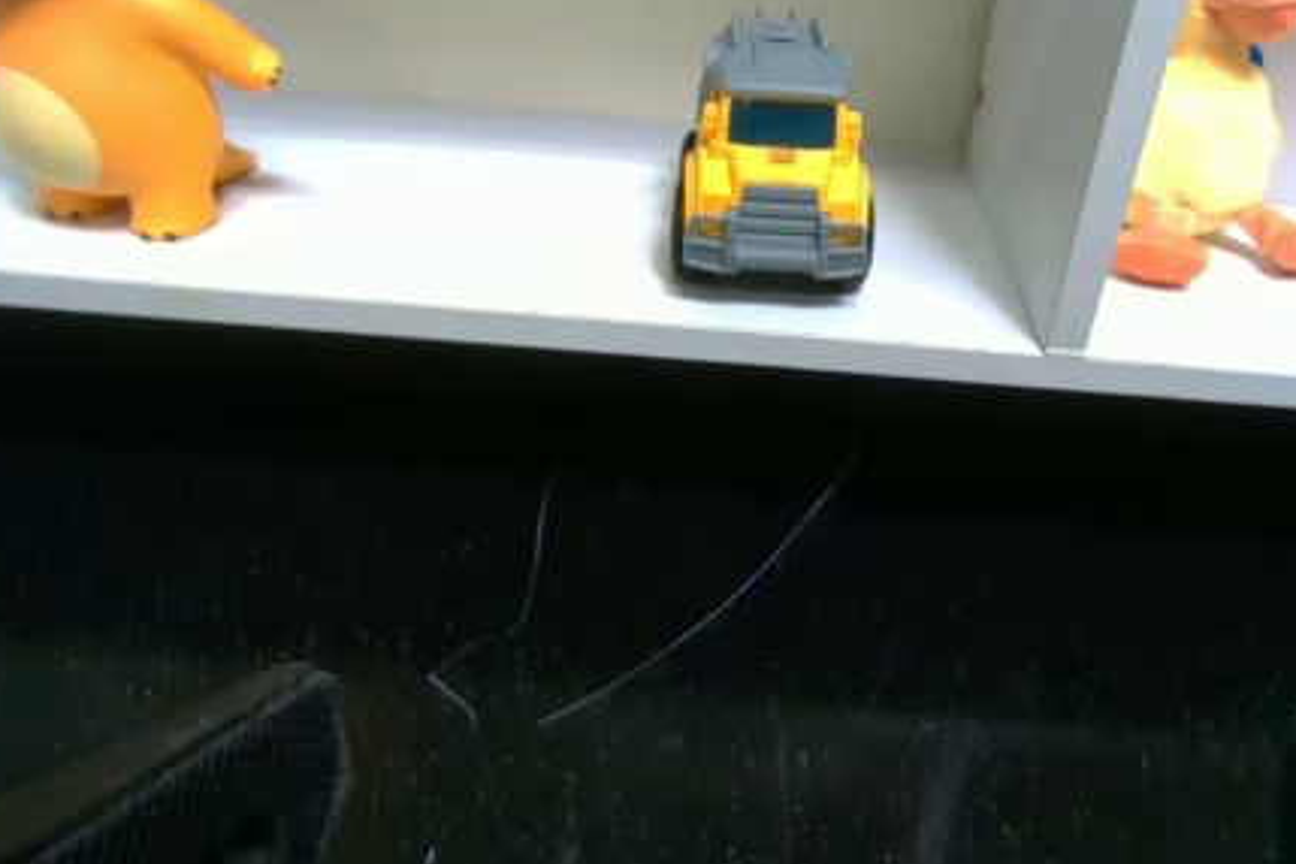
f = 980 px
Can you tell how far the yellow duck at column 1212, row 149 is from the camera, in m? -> 0.342m.
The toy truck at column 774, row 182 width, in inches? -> 2.1in.
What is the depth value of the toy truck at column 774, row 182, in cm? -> 28.1cm.
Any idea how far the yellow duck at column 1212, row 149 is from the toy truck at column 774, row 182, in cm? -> 16.9cm.
